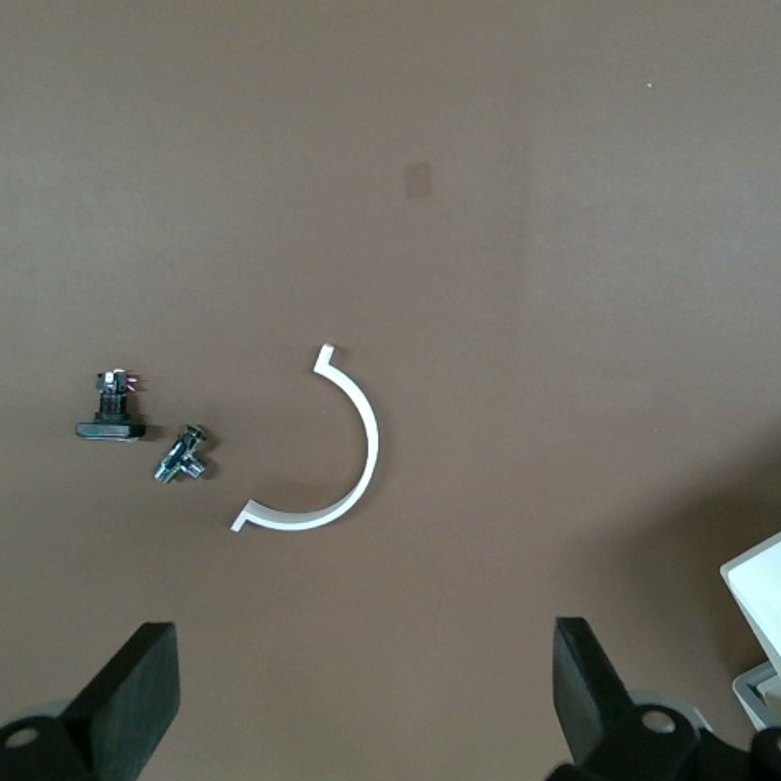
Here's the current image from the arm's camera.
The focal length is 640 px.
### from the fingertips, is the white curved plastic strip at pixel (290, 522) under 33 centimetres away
No

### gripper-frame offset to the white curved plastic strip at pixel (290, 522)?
10.2 centimetres left, then 9.5 centimetres down, then 42.4 centimetres forward

